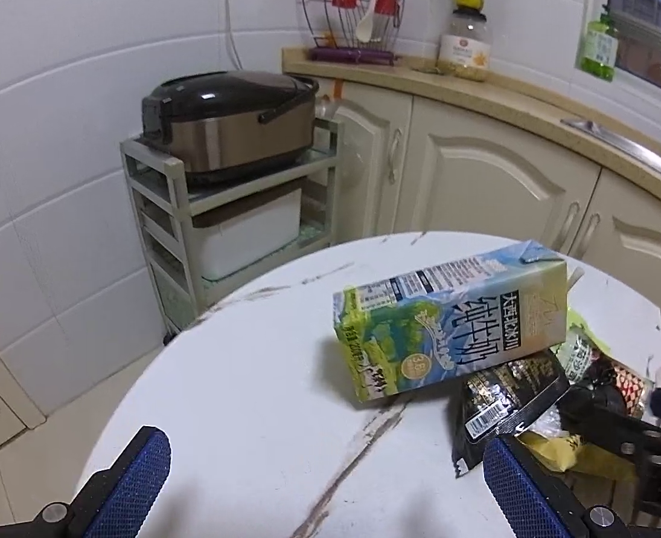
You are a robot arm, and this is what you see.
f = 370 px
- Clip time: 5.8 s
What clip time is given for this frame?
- 5.8 seconds
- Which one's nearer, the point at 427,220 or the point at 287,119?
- From the camera's viewpoint, the closer of the point at 427,220 and the point at 287,119 is the point at 287,119.
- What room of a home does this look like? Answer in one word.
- Kitchen
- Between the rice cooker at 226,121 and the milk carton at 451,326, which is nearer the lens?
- Comparing the milk carton at 451,326 and the rice cooker at 226,121, the smaller distance from the camera belongs to the milk carton.
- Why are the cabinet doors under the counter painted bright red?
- They aren't red; the cabinet doors are a pale cream or off-white colour.
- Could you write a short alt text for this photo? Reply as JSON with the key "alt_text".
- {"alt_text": "A milk carton lying on its side next to crumpled wrappers on a round marble-look table in a kitchen"}
